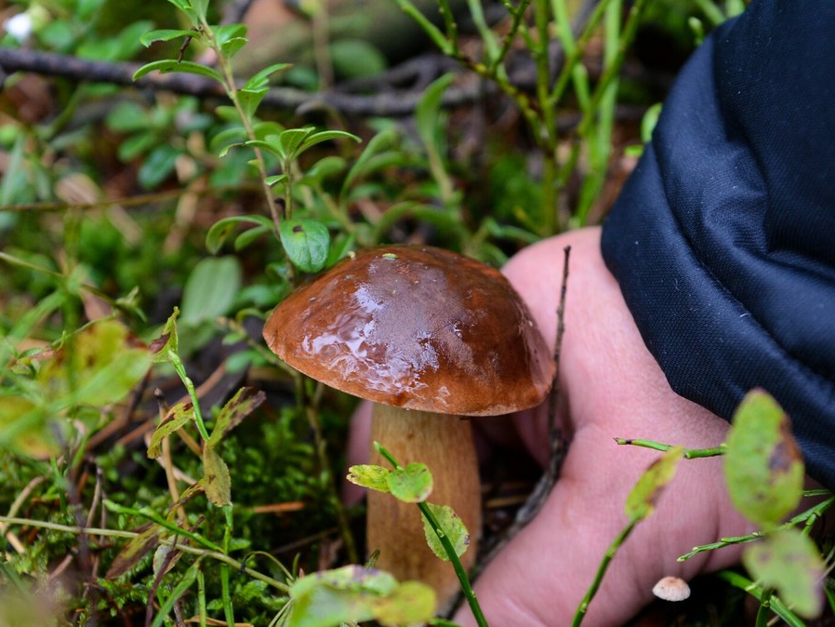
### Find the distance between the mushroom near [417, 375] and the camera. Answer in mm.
220

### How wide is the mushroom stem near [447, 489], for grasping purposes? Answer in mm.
31

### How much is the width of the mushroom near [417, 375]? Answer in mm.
63

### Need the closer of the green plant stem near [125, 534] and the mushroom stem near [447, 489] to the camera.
green plant stem

